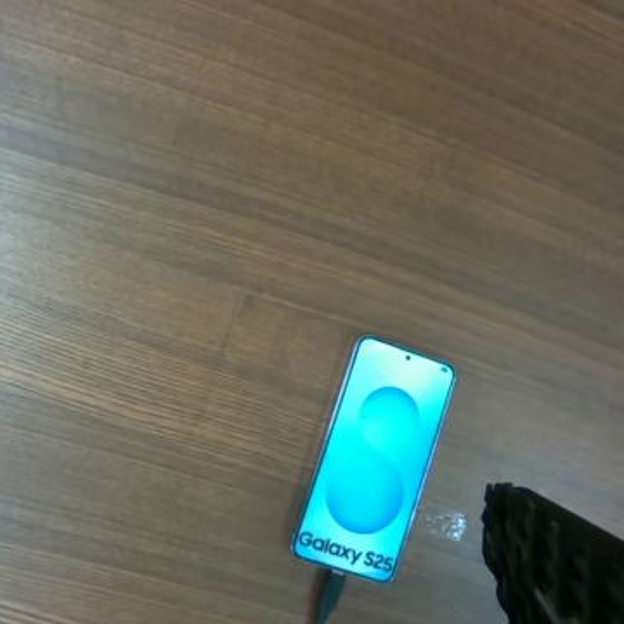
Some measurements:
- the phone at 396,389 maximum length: 147 mm
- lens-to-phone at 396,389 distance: 362 mm
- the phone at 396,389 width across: 69 mm
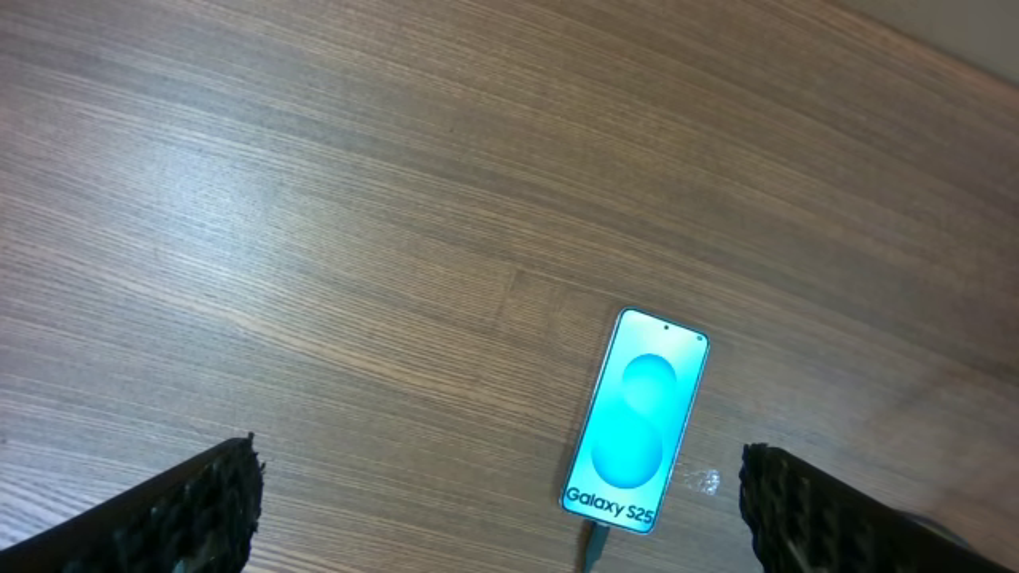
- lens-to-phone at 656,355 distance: 362 mm
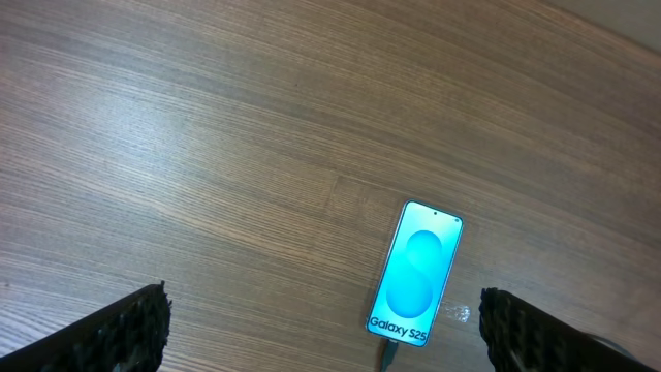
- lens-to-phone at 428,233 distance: 362 mm
